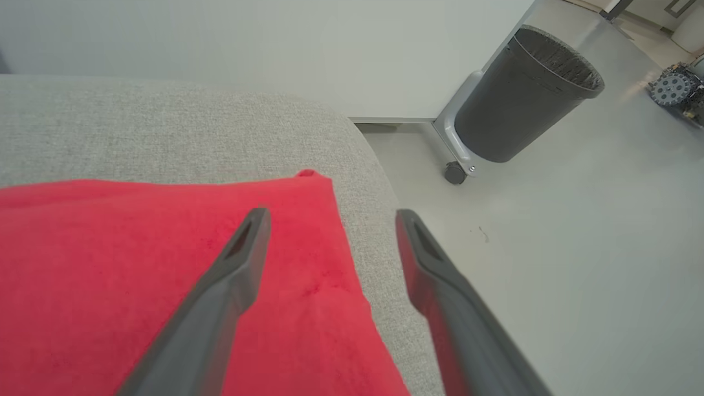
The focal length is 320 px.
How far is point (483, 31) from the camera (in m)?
0.678
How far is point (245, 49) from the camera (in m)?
0.552
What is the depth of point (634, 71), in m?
2.021
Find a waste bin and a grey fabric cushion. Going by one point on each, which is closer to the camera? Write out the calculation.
Waste bin: at (521, 101), depth: about 81.5 cm
Grey fabric cushion: at (101, 127), depth: about 22.1 cm
Depths: 22.1 < 81.5
Closer: grey fabric cushion
